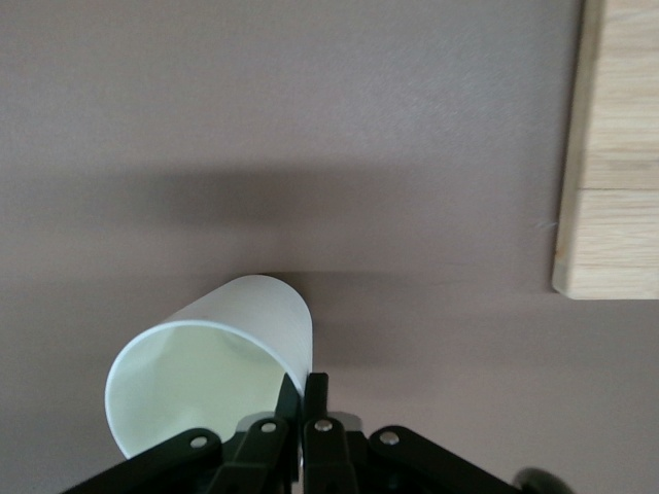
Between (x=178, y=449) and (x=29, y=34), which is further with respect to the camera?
(x=29, y=34)

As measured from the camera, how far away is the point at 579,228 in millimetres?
198

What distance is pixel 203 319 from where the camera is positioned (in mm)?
139

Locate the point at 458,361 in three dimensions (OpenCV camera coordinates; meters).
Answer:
(0.072, 0.064, 0.225)

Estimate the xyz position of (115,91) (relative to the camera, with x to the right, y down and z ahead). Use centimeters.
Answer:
(-10.6, -7.7, 19.3)

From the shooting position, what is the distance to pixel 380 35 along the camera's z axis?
18.5 cm

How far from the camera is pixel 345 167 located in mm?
200

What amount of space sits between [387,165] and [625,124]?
0.113 metres

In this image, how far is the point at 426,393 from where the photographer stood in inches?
9.07

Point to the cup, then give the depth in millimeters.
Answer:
(212, 372), 200 millimeters

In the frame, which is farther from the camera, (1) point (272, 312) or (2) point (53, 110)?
(2) point (53, 110)

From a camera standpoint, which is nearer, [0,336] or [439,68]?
[439,68]

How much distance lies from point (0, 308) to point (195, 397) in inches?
5.27

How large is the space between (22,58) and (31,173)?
55 mm

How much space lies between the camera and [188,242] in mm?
211

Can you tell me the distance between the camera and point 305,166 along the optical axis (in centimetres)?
20.1

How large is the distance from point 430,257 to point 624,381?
13.7cm

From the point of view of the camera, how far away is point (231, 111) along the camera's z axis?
19.5 cm
